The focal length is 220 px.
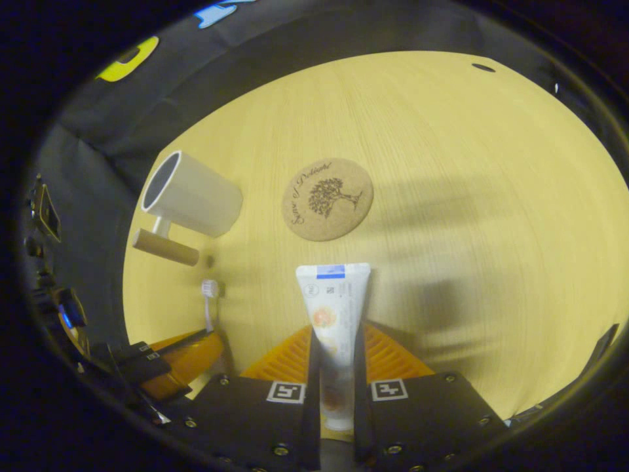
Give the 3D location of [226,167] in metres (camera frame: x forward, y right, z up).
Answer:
(0.299, -0.142, 0.123)

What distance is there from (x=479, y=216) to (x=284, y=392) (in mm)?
189

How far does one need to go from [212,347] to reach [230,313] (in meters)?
0.049

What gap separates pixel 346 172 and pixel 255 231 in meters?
0.118

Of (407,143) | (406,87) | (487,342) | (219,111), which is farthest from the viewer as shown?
(219,111)

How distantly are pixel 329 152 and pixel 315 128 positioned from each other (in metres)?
0.064

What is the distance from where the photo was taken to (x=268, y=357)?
3.80 inches

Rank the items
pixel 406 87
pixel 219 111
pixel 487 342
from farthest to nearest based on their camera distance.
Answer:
1. pixel 219 111
2. pixel 406 87
3. pixel 487 342

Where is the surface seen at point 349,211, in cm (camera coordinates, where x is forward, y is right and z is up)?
(18.5, 3.1, 2.5)

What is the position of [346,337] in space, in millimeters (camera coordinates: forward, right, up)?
(116, 18, -72)

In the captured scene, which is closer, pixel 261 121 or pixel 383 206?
pixel 383 206

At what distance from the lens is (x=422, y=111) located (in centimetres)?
19.0

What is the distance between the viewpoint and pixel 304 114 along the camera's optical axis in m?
0.274

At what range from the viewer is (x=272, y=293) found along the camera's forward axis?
0.620ft

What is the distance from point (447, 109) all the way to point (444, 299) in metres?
0.245

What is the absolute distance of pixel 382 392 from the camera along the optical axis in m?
0.056

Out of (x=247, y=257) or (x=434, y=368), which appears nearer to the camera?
(x=434, y=368)

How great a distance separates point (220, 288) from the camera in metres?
0.218

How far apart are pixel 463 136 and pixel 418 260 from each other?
164mm

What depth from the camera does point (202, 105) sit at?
48.2 centimetres

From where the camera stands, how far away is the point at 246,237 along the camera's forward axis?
22.4cm

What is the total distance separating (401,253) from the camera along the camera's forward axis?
15.5cm

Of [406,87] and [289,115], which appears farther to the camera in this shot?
[289,115]
